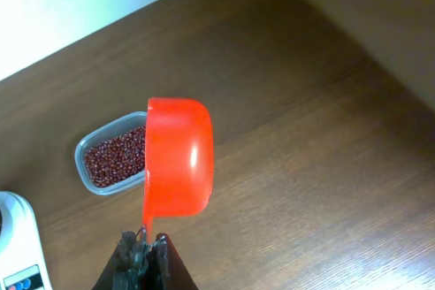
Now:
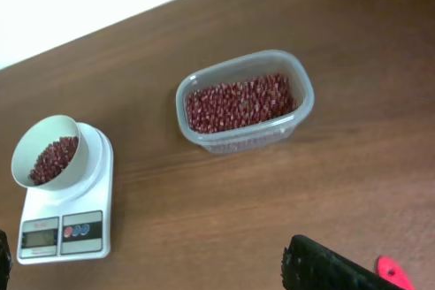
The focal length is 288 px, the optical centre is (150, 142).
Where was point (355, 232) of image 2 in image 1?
[213, 225]
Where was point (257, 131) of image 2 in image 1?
[142, 176]
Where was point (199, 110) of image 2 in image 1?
[95, 164]
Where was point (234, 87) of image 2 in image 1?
[118, 139]
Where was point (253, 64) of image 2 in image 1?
[127, 122]
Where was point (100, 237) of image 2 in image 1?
[42, 285]
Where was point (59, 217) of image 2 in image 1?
[0, 281]
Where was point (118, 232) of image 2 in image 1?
[55, 275]
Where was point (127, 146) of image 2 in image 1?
[44, 200]
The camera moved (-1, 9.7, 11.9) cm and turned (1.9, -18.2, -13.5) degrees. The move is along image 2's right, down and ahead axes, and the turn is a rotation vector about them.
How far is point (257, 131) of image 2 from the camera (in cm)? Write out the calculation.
Same point in image 1: (142, 176)
Lens distortion: small
Without the rotation = (142, 176) rotated by (-1.9, 18.2, 13.5) degrees = (226, 195)
Shift in y = 195 - 131 = 64 px
Pixels from centre = 195 - 142 = 53 px
Depth = (focal length * move down - pixels from centre * move ahead) / shift = (288 * 9.7 - 53 * 11.9) / 64 = (2793.6 - 630.7) / 64 = 2162.9 / 64 = 33.8 cm
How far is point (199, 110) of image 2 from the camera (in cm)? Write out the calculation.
Same point in image 1: (95, 164)
Lens distortion: small
Without the rotation = (95, 164) rotated by (-1.9, 18.2, 13.5) degrees = (182, 171)
Shift in y = 171 - 110 = 61 px
Pixels from centre = 171 - 142 = 29 px
Depth = (focal length * move down - pixels from centre * move ahead) / shift = (288 * 9.7 - 29 * 11.9) / 61 = (2793.6 - 345.1) / 61 = 2448.5 / 61 = 40.1 cm
